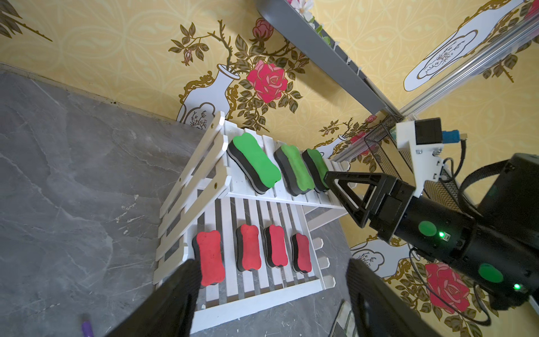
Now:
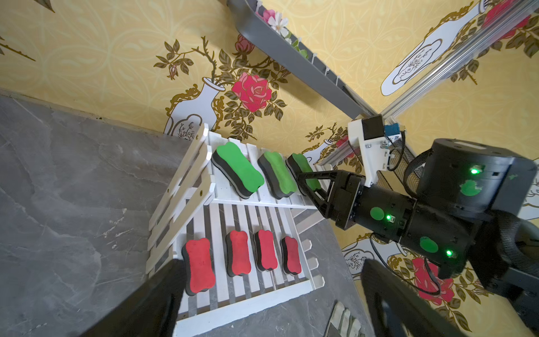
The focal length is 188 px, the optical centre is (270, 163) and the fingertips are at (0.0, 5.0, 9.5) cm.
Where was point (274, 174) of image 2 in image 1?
[291, 169]
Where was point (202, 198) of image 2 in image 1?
[216, 190]
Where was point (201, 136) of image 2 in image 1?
[217, 125]
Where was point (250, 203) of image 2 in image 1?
[266, 198]
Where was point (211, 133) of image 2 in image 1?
[227, 122]
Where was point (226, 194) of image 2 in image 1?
[242, 188]
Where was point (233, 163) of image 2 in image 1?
[250, 156]
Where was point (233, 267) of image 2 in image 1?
[243, 262]
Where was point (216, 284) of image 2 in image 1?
[225, 278]
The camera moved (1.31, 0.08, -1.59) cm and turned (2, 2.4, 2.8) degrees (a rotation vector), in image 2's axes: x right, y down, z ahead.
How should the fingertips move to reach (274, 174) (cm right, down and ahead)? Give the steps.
Same point in image 1: (291, 169)
Lens distortion: small
Without the rotation = (291, 169) rotated by (-2, -2.4, -2.8) degrees = (284, 175)
Disparity in x = 284 − 274 = 10 px
Pixels from centre = 284 − 270 = 14 px
Depth = (focal length × move right − pixels from centre × move ahead) / disparity = (188 × 1.31 − 14 × (-1.59)) / 10 = (246.28 − (-22.26)) / 10 = 268.54 / 10 = 26.9 cm
Right of the camera ≈ 0.5 cm
Down from the camera ≈ 1.4 cm
From the fingertips = (right, down, depth) − fingertips = (0.5, 1.4, 26.9) − (0.0, 5.0, 9.5) = (0.5, -3.6, 17.4) cm
Between the fingers? no
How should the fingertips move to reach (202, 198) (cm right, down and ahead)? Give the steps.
Same point in image 1: (216, 190)
Lens distortion: small
Without the rotation = (216, 190) rotated by (-2, -2.4, -2.8) degrees = (209, 200)
Disparity in x = 209 − 202 = 7 px, too small to triangulate
Estimated depth ≈ 20.9 cm
Right of the camera ≈ -7.6 cm
Down from the camera ≈ 3.6 cm
From the fingertips = (right, down, depth) − fingertips = (-7.6, 3.6, 20.9) − (0.0, 5.0, 9.5) = (-7.6, -1.4, 11.4) cm
Between the fingers? no
